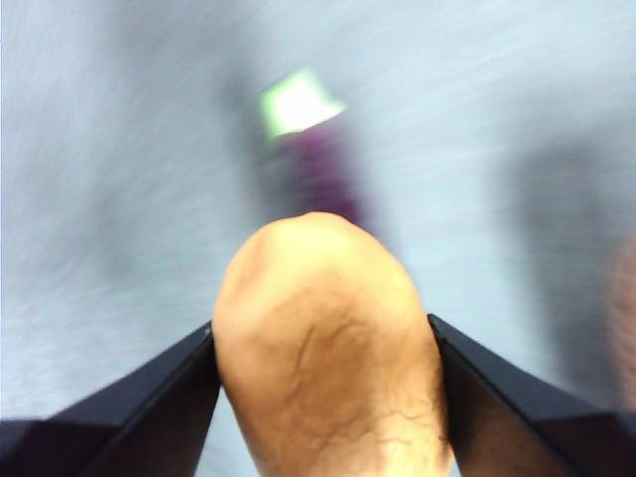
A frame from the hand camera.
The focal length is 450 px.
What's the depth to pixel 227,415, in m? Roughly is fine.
Roughly 0.24 meters from the viewpoint.

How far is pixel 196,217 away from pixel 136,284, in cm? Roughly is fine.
About 4 centimeters apart.

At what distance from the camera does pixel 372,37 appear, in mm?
Depth: 263 millimeters.

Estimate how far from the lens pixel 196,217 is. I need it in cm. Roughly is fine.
Around 24 centimeters.

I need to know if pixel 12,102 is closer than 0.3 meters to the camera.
yes

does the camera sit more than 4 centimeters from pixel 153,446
yes

